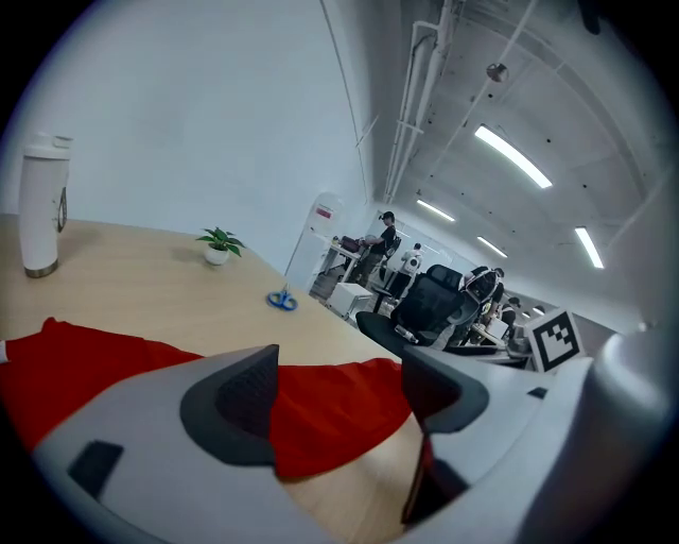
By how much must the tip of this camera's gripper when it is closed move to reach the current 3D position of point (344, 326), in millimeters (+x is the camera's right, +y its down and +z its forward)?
(-3, 88, 284)

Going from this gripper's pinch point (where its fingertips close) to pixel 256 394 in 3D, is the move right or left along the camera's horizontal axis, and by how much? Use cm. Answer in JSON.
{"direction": "left", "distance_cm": 5.8}

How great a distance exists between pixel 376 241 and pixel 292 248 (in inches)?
62.46

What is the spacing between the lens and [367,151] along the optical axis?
219.3 centimetres

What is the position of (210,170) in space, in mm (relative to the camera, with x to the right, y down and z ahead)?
(-582, -446, 521)

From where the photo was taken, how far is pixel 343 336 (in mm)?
352

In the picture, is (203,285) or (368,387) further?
(203,285)

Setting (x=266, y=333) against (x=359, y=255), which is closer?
(x=266, y=333)

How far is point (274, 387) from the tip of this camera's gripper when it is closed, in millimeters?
65

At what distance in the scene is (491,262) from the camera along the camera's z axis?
395.8 centimetres

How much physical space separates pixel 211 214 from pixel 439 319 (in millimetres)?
1663

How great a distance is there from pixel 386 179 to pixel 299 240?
3.143m

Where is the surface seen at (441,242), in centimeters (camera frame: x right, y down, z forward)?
(295.5, -84.4, 428.1)

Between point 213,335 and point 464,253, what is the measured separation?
560.5 centimetres

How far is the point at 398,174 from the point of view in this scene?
3.070 meters

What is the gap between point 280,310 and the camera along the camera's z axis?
32.8 centimetres

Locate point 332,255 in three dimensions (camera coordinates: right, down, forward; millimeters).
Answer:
(-207, -339, 3436)

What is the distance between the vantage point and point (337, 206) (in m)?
1.644

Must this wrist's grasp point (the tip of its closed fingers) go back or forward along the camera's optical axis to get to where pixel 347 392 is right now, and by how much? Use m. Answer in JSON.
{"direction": "forward", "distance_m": 0.088}

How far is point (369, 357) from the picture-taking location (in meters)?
0.315

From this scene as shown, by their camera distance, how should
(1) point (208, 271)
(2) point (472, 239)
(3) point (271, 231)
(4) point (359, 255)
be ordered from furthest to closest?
1. (2) point (472, 239)
2. (4) point (359, 255)
3. (3) point (271, 231)
4. (1) point (208, 271)

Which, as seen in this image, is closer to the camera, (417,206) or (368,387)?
(368,387)

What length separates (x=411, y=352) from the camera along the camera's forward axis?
10.0 cm

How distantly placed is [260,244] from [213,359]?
1.253 meters

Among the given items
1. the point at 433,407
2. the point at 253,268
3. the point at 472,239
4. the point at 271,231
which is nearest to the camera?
the point at 433,407

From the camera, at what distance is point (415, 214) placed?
434.7cm

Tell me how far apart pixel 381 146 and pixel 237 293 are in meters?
3.493
